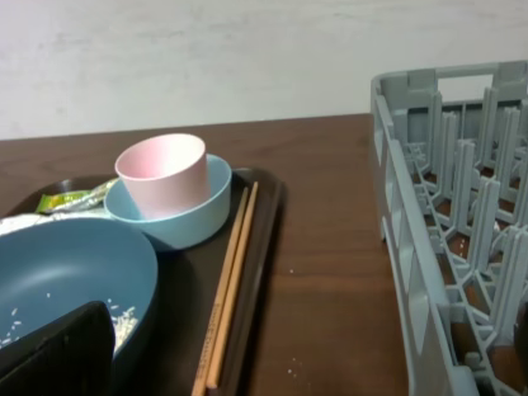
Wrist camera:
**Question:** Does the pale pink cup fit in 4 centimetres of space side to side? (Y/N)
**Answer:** N.

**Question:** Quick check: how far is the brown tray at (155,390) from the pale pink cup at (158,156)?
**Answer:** 20.0 centimetres.

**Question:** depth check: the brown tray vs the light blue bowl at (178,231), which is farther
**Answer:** The light blue bowl.

